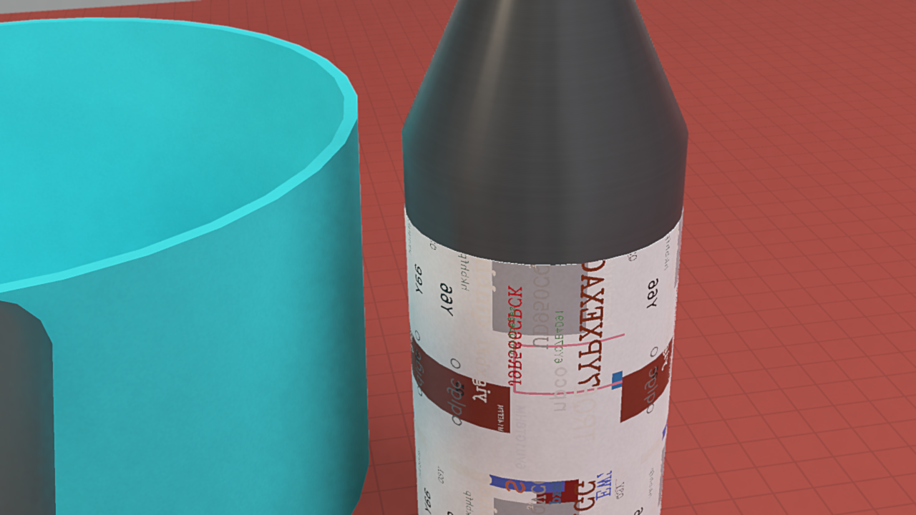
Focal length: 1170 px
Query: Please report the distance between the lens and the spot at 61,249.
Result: About 0.36 m
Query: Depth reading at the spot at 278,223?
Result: About 0.22 m
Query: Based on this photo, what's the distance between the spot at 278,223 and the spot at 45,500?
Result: About 0.09 m
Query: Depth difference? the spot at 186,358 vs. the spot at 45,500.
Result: About 0.08 m
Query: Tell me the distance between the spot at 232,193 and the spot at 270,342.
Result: About 0.12 m
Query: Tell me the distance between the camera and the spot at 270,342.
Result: About 0.23 m
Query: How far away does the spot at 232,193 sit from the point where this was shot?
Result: About 0.34 m
